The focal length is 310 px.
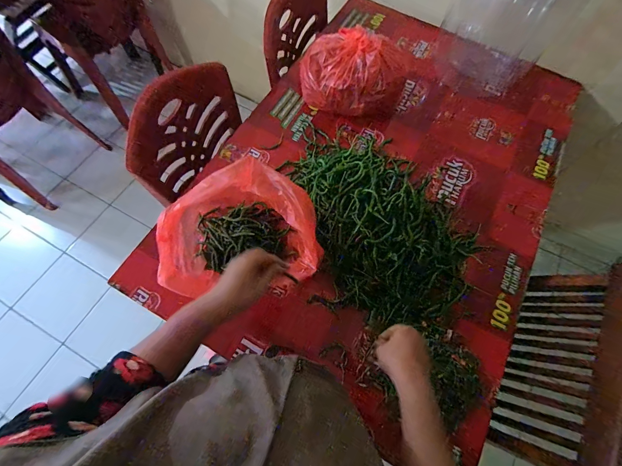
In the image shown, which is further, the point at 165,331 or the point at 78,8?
the point at 78,8

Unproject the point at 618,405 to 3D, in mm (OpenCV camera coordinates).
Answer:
(494, 278, 501)

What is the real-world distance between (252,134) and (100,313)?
1136mm

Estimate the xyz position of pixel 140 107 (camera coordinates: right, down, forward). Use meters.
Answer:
(-0.398, -0.291, 0.712)

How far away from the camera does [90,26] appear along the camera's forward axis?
4.894 ft

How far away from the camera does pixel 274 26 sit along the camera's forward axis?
36.59 inches

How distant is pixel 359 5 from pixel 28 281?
180.3 cm

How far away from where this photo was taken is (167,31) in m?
1.735

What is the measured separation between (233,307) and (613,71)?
140.7cm

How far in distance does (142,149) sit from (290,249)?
0.448 m

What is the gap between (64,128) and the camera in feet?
5.313

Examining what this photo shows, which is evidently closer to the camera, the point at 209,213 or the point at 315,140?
the point at 209,213

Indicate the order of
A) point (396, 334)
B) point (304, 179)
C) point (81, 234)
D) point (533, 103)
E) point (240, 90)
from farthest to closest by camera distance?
point (240, 90), point (81, 234), point (533, 103), point (304, 179), point (396, 334)

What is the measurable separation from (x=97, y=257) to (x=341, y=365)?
1.493m

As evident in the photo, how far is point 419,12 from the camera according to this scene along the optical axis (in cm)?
144.9

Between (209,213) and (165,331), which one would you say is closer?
(165,331)

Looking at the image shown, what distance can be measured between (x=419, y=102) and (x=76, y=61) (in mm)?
1889

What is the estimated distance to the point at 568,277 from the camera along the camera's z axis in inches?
28.66

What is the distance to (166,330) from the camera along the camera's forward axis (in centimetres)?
40.4

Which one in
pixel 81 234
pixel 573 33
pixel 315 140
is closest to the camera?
pixel 315 140

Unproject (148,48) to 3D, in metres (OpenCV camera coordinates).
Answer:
(-0.933, -1.056, 1.751)

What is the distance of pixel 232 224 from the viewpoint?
0.673 meters

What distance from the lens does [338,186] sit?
646 millimetres
